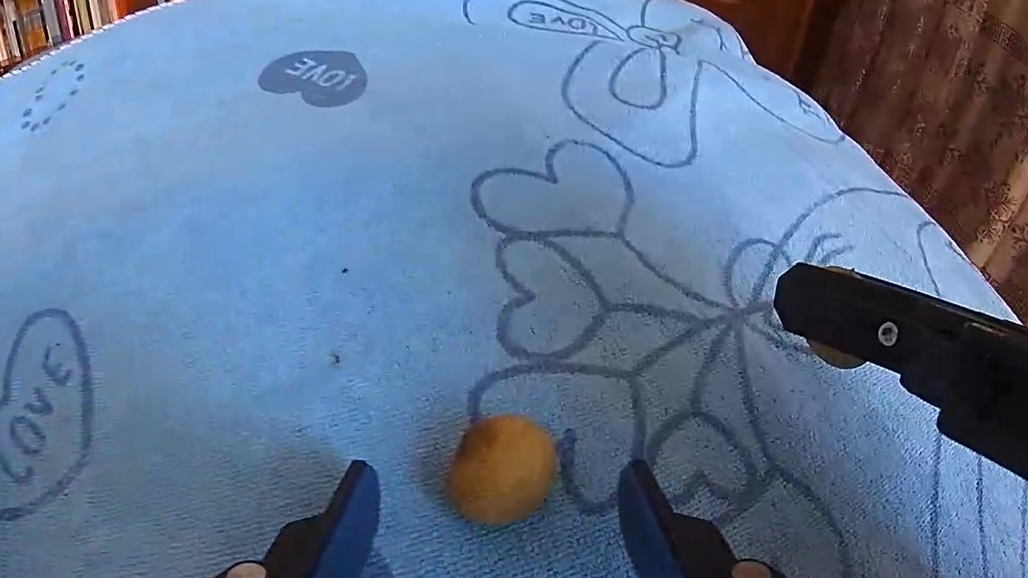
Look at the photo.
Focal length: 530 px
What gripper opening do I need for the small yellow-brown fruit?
2.5 cm
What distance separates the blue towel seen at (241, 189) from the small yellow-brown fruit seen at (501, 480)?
16.3 cm
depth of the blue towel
19.8 cm
